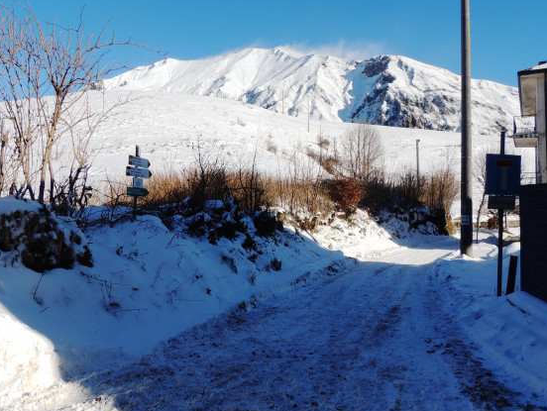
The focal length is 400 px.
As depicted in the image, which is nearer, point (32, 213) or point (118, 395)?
point (118, 395)

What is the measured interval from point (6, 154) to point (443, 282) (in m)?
9.00

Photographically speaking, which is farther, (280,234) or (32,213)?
(280,234)

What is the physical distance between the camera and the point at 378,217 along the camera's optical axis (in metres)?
25.2

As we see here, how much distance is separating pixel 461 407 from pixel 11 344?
3.96 meters

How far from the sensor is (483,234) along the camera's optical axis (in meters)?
32.5

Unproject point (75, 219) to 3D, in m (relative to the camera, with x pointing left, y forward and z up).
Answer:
(3.25, 6.41, -0.23)

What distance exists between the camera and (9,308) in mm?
4069

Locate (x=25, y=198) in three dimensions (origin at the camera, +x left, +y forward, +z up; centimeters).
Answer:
(345, 539, 10)

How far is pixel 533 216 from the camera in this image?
644 centimetres

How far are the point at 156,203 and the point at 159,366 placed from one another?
7142 millimetres

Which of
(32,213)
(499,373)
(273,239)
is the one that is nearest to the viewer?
(499,373)

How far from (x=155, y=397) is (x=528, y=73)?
26.5 m

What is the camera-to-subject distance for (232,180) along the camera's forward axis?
13444 millimetres

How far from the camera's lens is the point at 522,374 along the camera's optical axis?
12.9ft

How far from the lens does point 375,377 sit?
150 inches

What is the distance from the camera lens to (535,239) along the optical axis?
6337 mm

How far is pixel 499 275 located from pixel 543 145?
808 inches

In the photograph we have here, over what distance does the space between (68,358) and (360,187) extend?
880 inches

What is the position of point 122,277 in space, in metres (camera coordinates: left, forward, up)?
(2.30, 5.94, -1.10)

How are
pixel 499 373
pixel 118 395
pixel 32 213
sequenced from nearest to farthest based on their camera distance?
pixel 118 395, pixel 499 373, pixel 32 213

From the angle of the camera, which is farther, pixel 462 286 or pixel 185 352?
pixel 462 286

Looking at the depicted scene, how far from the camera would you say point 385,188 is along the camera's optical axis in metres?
28.4
